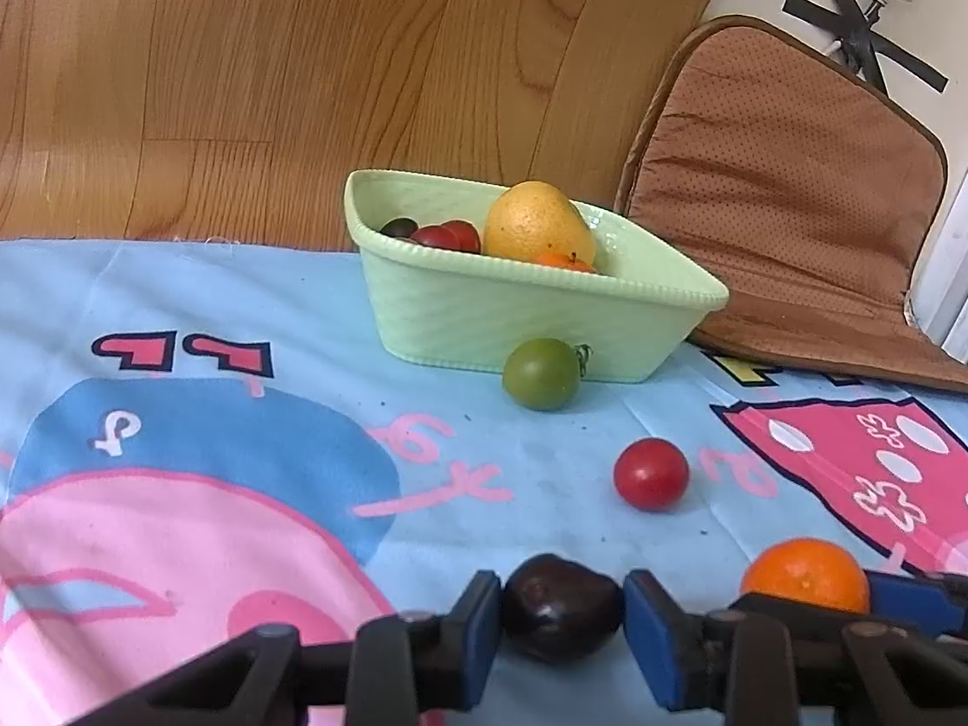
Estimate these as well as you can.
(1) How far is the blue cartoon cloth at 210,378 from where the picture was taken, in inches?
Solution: 8.2 inches
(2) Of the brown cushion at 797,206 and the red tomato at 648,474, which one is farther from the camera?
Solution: the brown cushion
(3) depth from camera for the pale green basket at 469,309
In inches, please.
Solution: 9.5 inches
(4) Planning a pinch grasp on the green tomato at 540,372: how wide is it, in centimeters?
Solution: 3.1 centimeters
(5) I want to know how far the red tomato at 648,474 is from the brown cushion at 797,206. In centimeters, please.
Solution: 39.0 centimeters
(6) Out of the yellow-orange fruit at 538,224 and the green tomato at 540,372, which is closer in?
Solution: the green tomato
